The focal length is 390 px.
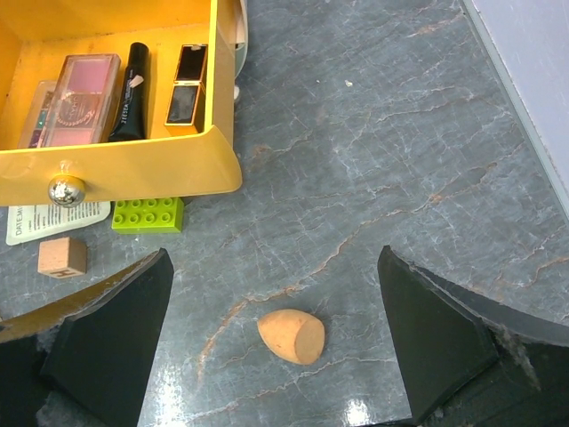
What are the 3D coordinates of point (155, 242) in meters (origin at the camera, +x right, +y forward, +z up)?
(-0.127, 0.375, -0.028)

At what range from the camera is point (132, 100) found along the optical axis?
0.978ft

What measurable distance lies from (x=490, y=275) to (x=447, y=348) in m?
0.280

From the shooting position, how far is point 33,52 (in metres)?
0.346

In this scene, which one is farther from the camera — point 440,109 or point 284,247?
point 440,109

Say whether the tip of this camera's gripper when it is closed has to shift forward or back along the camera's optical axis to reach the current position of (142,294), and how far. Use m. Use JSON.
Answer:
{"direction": "back", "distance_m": 0.034}

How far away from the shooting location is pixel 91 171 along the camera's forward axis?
0.799 ft

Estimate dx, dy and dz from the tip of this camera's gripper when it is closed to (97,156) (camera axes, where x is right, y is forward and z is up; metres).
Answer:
(-0.108, 0.078, 0.052)

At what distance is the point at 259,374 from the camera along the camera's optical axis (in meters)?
0.321

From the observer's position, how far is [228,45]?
282 millimetres

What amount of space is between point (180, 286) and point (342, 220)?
164mm

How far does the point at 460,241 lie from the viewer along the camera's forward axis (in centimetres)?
34.5

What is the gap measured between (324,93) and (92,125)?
0.783 feet

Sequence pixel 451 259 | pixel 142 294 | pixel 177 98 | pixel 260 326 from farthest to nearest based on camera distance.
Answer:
pixel 451 259 → pixel 260 326 → pixel 177 98 → pixel 142 294

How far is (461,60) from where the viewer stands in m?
0.417

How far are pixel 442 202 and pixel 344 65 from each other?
189mm

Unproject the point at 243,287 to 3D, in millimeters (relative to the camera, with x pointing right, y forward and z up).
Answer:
(-38, 349, -68)

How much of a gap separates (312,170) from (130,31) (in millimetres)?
209

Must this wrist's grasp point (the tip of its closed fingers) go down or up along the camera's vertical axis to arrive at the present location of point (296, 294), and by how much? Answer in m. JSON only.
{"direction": "down", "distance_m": 0.054}

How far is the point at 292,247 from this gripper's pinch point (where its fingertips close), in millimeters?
210

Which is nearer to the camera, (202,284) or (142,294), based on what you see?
(142,294)

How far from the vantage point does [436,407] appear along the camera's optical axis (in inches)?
3.78

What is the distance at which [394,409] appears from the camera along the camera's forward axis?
0.301 m

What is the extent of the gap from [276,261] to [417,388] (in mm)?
250

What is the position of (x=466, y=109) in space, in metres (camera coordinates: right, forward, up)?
(0.186, 0.394, 0.106)

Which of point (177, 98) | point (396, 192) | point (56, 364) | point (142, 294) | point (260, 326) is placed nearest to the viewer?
point (56, 364)

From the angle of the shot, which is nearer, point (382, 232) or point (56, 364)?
point (56, 364)
